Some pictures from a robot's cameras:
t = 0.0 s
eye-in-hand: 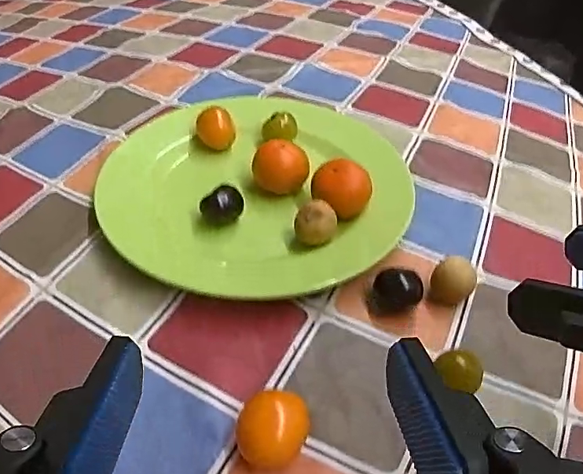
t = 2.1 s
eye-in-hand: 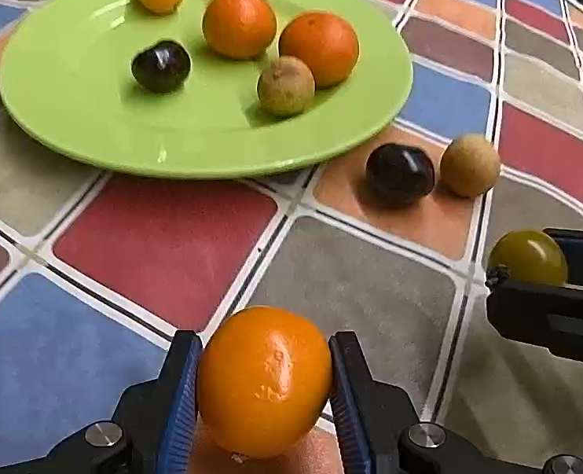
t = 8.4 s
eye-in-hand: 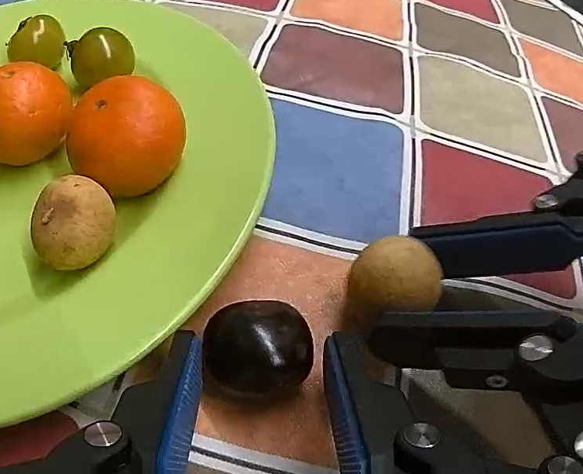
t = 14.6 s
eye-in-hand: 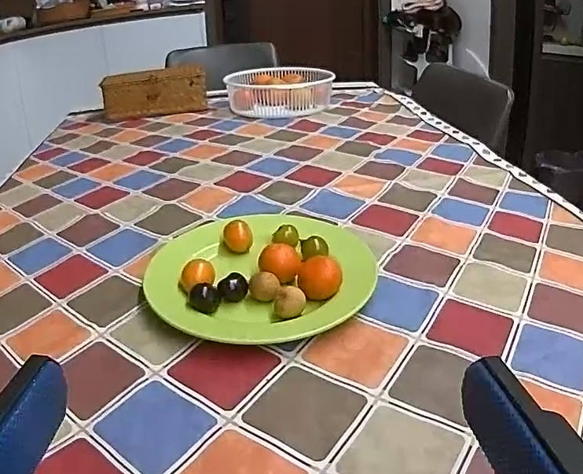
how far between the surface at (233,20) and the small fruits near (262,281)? Going straight from the surface at (233,20) to the small fruits near (262,281) covers 91.7 inches.
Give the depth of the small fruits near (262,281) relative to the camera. Relative to the camera, the small fruits near (262,281) sit at a depth of 16.7 inches.
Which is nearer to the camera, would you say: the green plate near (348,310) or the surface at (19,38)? Of the two, the green plate near (348,310) and the surface at (19,38), the one nearest the camera is the green plate near (348,310).
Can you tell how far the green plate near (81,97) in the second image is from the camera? The camera is separated from the green plate near (81,97) in the second image by 8.2 inches.
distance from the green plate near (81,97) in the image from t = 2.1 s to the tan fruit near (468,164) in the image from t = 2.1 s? The direct distance between the green plate near (81,97) in the image from t = 2.1 s and the tan fruit near (468,164) in the image from t = 2.1 s works out to 7.1 inches.
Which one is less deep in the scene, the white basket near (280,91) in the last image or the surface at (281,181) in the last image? Of the two, the white basket near (280,91) in the last image and the surface at (281,181) in the last image, the one nearest the camera is the surface at (281,181) in the last image.
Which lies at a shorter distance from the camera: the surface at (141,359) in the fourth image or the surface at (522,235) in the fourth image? Between the surface at (141,359) in the fourth image and the surface at (522,235) in the fourth image, the one that comes first in depth is the surface at (141,359) in the fourth image.
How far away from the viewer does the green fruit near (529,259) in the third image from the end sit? The green fruit near (529,259) in the third image from the end has a depth from the camera of 5.4 inches.
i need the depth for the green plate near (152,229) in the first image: The depth of the green plate near (152,229) in the first image is 11.7 inches.
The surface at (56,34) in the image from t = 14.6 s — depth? The depth of the surface at (56,34) in the image from t = 14.6 s is 72.5 inches.
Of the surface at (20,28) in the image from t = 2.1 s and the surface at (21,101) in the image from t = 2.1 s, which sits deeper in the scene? Of the pair the surface at (20,28) in the image from t = 2.1 s and the surface at (21,101) in the image from t = 2.1 s, the one farther out is the surface at (20,28) in the image from t = 2.1 s.
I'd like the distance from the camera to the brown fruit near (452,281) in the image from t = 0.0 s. The range from the camera to the brown fruit near (452,281) in the image from t = 0.0 s is 10.5 inches.
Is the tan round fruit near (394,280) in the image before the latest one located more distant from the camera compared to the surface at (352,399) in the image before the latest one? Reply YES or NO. YES
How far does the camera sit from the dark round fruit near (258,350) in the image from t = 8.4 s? The depth of the dark round fruit near (258,350) in the image from t = 8.4 s is 4.5 inches.
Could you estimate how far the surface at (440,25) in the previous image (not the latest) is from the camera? The depth at the surface at (440,25) in the previous image (not the latest) is 11.0 inches.
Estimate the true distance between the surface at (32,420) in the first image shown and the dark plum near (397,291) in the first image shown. The estimated distance from the dark plum near (397,291) in the first image shown to the surface at (32,420) in the first image shown is 8.1 inches.
